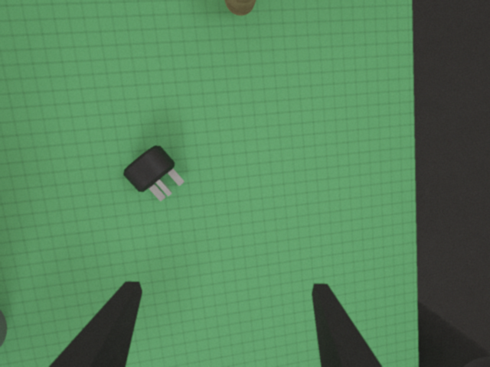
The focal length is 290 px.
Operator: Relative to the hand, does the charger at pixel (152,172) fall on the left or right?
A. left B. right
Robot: A.
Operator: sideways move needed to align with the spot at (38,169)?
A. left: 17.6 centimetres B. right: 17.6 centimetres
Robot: A.
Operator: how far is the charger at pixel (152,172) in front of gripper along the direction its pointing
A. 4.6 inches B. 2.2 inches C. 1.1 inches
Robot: A.
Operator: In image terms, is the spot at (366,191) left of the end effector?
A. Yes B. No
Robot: B.
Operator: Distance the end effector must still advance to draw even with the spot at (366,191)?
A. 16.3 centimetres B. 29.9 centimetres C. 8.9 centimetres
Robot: A.
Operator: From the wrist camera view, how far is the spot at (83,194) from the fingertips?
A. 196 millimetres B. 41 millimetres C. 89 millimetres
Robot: A.
